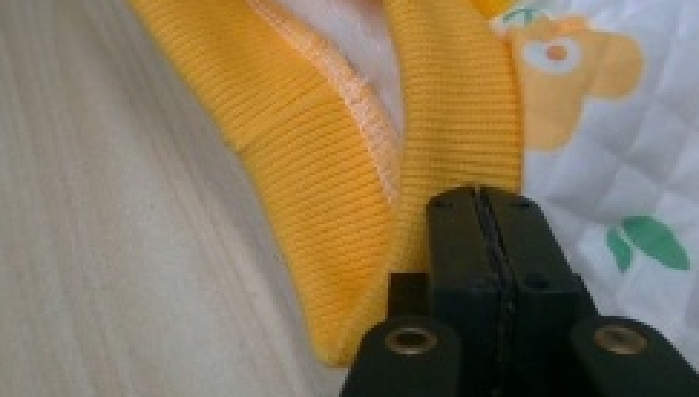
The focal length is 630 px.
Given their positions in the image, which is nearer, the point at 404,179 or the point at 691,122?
the point at 404,179

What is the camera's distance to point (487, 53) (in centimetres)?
9.6

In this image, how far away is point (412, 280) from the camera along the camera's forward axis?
0.085 m

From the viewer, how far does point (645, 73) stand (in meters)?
0.111

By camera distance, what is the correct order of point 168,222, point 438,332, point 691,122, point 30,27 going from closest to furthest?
1. point 438,332
2. point 691,122
3. point 168,222
4. point 30,27

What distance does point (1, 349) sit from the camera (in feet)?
0.476

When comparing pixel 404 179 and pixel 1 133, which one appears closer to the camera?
pixel 404 179

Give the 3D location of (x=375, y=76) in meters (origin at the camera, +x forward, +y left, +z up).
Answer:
(0.102, -0.004, 0.020)

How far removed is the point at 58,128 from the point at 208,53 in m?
0.074

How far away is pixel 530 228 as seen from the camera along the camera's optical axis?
83 millimetres

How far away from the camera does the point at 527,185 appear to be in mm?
94

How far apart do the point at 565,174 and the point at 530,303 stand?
43mm

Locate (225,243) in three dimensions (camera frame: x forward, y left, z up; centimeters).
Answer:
(14.2, 2.7, -1.0)

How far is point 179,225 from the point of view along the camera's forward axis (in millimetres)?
146

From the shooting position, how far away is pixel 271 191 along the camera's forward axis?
4.03 inches

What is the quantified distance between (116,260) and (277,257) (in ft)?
0.124

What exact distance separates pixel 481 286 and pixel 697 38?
0.077 meters

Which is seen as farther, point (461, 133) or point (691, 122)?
point (691, 122)

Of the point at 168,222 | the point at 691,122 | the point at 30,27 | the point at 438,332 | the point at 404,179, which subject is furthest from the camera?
the point at 30,27

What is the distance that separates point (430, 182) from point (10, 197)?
115mm

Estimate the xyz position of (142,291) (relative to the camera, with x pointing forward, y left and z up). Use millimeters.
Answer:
(143, 45, -20)

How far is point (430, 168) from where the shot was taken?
9.2 centimetres

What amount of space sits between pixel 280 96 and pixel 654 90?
0.225 feet
